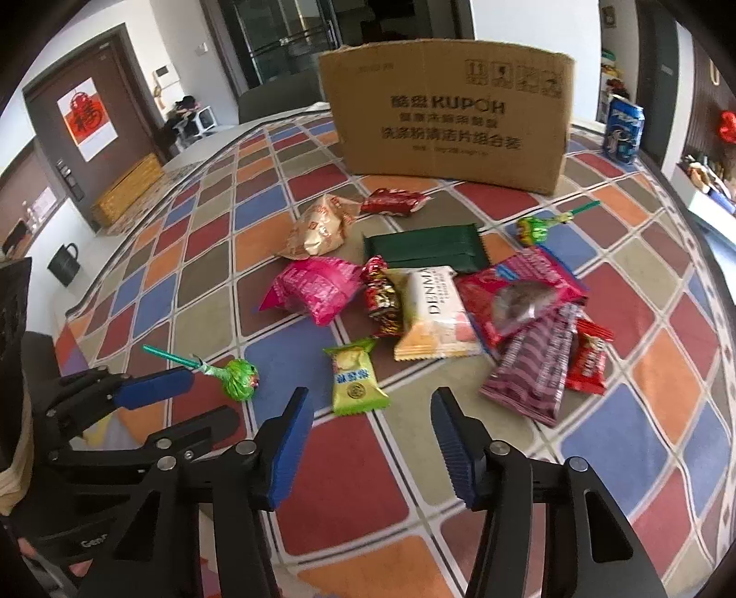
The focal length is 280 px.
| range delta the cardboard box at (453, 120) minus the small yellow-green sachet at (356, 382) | 2.1 in. |
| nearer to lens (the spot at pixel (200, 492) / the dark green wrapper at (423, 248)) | The spot at pixel (200, 492). |
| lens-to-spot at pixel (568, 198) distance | 8.7 in. |
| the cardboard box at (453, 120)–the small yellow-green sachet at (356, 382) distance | 9.1 in. |
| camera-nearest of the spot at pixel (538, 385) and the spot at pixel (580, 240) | The spot at pixel (538, 385). |
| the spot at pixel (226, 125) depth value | 59.9 in. |
